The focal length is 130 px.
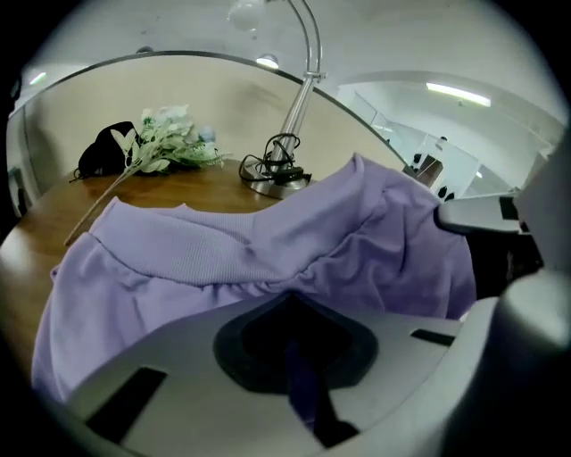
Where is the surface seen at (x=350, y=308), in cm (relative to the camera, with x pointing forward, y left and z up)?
(7.2, -3.8, -5.1)

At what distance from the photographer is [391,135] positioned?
2.557 metres

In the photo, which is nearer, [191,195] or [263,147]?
[191,195]

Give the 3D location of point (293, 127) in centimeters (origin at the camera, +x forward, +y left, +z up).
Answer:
(22.8, -1.0, 19.4)

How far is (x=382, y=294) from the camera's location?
0.115 m

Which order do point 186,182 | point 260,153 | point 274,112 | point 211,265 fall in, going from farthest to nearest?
point 260,153, point 274,112, point 186,182, point 211,265

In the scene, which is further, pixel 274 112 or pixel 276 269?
pixel 274 112

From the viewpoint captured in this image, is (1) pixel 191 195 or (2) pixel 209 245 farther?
(1) pixel 191 195

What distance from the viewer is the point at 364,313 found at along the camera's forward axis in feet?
0.206

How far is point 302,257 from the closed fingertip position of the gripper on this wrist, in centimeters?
2.9

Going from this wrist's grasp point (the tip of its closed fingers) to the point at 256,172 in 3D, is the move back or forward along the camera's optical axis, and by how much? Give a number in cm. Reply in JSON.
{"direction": "forward", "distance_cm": 14.6}

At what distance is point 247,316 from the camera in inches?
2.48

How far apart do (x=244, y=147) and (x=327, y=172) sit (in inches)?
11.72

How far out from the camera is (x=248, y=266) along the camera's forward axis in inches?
4.64

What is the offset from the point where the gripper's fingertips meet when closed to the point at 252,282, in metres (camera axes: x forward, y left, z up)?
(0.004, 0.041, 0.003)

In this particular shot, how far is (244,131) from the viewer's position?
0.992 feet

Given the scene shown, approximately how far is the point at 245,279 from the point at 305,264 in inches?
2.25

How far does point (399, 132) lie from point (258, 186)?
414.9cm

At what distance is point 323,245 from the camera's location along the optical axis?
0.435 ft

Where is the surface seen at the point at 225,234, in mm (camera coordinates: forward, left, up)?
(126, 63, -8)

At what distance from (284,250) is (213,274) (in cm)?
6.9

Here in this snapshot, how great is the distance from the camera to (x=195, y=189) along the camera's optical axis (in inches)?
7.55

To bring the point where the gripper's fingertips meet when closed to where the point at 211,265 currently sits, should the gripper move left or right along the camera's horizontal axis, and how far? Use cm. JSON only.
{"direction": "left", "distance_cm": 7.9}

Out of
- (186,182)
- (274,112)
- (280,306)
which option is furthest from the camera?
(274,112)

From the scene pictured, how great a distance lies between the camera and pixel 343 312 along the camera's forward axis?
0.067 metres

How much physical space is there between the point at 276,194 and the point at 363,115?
397.1cm
